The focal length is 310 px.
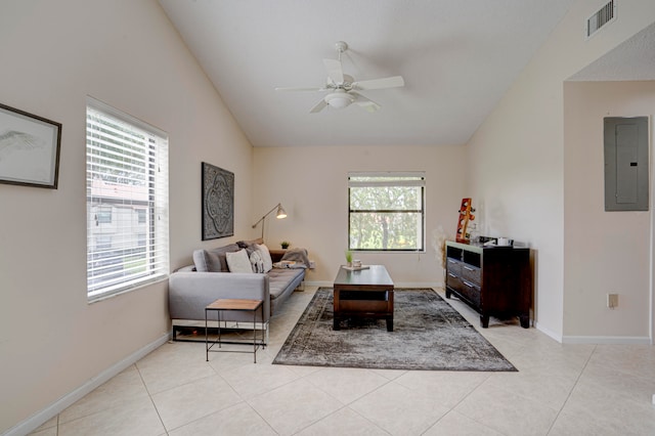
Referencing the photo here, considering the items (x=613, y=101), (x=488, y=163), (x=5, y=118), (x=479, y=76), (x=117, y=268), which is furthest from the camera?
(x=488, y=163)

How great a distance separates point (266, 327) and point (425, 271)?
3.37 metres

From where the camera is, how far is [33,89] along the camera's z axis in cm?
181

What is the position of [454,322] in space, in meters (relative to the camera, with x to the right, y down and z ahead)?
(1.45, 1.20, 3.59)

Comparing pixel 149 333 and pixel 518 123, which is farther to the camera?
pixel 518 123

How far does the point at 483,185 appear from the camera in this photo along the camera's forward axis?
4812mm

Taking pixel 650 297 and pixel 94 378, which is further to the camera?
pixel 650 297

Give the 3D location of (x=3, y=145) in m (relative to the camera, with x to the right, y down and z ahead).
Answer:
(-1.70, -0.38, 1.65)

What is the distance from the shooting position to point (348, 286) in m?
3.30

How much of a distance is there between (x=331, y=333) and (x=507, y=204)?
9.25 feet

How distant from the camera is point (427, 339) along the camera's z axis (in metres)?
3.11

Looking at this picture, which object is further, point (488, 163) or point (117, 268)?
point (488, 163)

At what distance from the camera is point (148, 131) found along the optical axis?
2.85 meters

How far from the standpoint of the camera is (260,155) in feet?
18.5

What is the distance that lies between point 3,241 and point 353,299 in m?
2.86

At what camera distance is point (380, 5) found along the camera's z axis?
2.90 meters

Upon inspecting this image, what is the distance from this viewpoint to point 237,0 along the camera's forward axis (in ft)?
9.54

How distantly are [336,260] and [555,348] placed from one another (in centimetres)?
332

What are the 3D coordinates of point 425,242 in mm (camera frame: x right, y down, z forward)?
(1701, 419, 5473)

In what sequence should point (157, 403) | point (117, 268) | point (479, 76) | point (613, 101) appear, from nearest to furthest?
point (157, 403), point (117, 268), point (613, 101), point (479, 76)

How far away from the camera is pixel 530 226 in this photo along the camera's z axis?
3.56m

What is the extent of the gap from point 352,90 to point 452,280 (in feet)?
9.73

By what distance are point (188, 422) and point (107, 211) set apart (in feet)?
5.47
